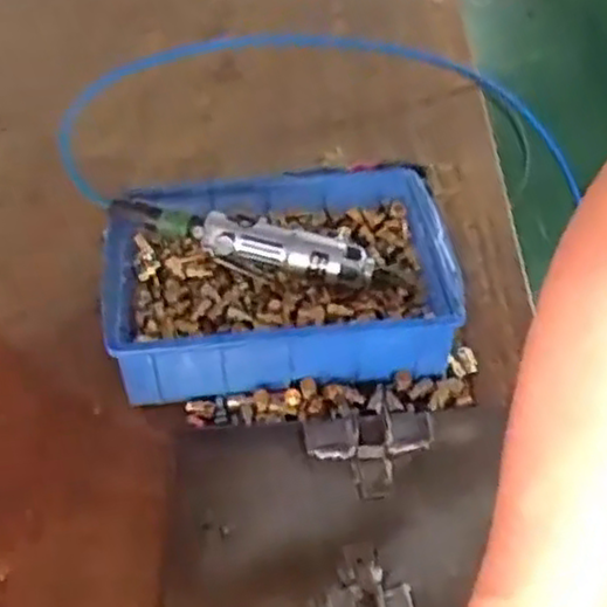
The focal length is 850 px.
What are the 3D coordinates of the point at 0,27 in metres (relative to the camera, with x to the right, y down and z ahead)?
(-0.470, -0.427, 1.279)

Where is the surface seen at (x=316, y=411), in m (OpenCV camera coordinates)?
(0.011, 0.090, 0.715)

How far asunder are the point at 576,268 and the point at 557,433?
7.3 centimetres

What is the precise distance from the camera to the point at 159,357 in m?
0.666

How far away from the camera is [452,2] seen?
117.2cm

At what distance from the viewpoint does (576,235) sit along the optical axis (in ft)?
1.253

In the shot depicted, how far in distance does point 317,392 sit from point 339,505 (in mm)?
106

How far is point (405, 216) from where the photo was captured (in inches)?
31.51

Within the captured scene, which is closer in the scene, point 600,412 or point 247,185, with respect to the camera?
point 600,412

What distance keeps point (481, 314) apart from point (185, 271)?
279mm

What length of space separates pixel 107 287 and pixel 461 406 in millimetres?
325

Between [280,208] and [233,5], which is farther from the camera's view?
[233,5]

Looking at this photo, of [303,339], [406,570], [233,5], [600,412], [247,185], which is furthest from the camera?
[233,5]

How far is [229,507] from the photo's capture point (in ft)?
2.090

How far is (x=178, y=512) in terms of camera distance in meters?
0.630

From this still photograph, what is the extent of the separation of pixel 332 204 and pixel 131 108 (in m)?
0.276

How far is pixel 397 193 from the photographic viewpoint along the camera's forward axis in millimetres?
808

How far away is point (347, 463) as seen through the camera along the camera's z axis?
2.189ft

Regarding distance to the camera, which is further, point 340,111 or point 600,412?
point 340,111

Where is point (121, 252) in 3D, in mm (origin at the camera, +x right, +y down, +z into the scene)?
(-165, -47, 762)

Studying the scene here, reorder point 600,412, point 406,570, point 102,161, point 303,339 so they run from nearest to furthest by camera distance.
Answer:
point 600,412, point 406,570, point 303,339, point 102,161

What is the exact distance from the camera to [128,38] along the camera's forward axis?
1.307m

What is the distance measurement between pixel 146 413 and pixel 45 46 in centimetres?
81.9
